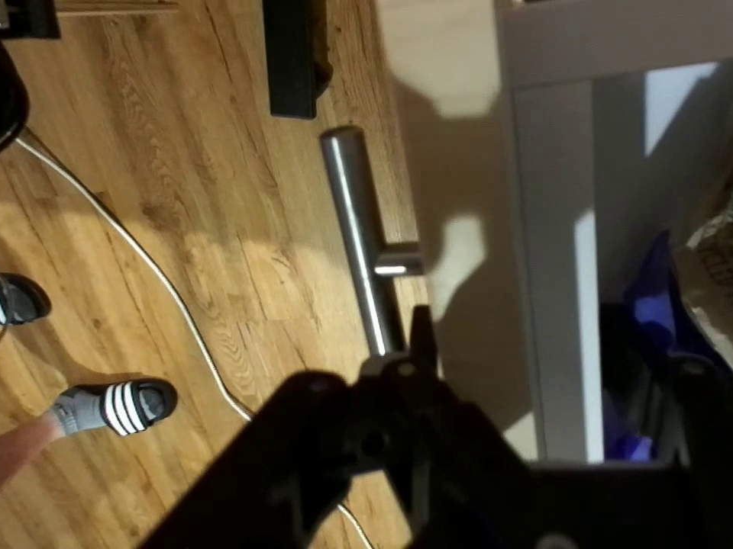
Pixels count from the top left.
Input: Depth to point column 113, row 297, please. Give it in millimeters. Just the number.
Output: 1249
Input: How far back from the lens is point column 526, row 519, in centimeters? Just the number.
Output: 7.2
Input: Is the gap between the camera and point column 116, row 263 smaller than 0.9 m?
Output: Nope.
